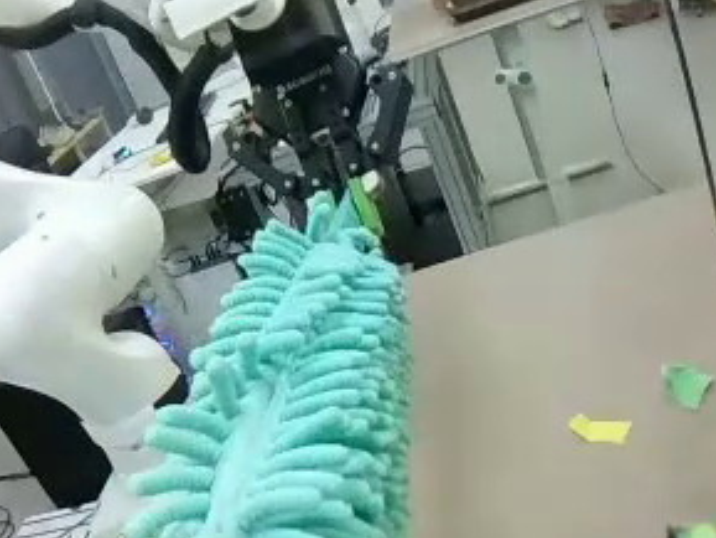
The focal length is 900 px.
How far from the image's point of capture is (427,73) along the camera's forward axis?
241.7 centimetres

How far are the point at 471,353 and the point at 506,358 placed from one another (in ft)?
0.143

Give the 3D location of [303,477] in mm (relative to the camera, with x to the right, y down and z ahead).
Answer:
(-15, 56, 236)

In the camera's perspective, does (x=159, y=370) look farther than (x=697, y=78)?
No

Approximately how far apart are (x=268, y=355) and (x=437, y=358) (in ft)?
1.855

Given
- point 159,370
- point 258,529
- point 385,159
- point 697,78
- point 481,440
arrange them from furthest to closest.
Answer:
1. point 697,78
2. point 159,370
3. point 481,440
4. point 385,159
5. point 258,529

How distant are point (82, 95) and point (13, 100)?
635 millimetres

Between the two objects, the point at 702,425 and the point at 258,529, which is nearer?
the point at 258,529

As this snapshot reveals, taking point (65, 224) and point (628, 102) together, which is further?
point (628, 102)

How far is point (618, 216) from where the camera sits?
96.5 cm

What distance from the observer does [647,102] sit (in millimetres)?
3735

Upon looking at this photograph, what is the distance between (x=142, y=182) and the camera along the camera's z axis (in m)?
2.276

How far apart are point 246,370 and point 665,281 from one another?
61.5 cm

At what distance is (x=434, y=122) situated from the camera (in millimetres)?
2268

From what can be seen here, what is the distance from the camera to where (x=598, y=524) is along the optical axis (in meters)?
0.578

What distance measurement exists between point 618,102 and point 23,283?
139.51 inches

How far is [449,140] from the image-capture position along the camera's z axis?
98.10 inches

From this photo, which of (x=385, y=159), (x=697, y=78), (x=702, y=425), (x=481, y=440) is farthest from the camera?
(x=697, y=78)

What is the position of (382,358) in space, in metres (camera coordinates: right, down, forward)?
(0.009, 0.033, 0.331)

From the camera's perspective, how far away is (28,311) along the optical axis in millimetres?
753

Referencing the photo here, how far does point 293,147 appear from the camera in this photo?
583mm

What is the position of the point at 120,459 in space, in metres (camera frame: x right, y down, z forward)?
(-0.245, 0.194, 0.877)

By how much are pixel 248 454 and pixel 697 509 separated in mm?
406
